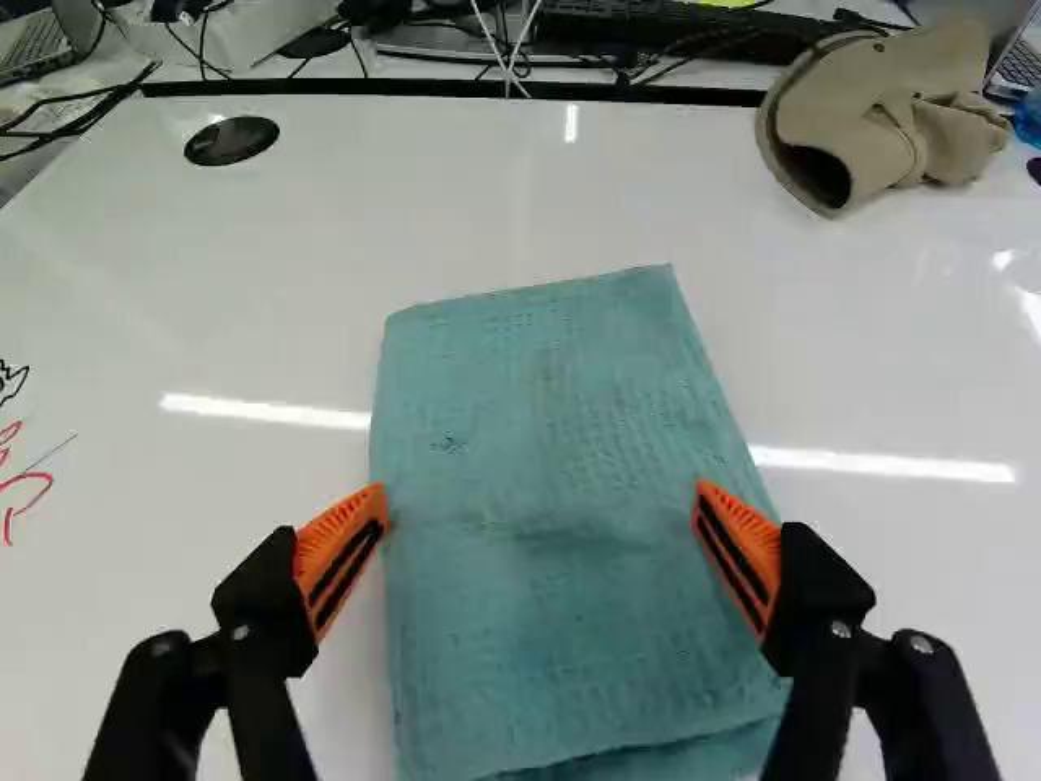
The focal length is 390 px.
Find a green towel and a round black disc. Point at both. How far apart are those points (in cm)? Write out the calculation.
Green towel: pixel (565, 633), depth ≈ 15.6 cm
Round black disc: pixel (225, 142), depth ≈ 37.2 cm
Offset in the image plane ≈ 47.1 cm
Depth offset = 37.2 - 15.6 = 21.6 cm
Distance = sqrt(offset in the image plane^2 + depth offset^2) = sqrt(47.1^2 + 21.6^2) = 51.8 cm
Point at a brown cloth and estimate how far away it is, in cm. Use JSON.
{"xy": [872, 113], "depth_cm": 33.6}
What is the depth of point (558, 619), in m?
0.159
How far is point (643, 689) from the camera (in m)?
0.145
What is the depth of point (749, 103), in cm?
40.7
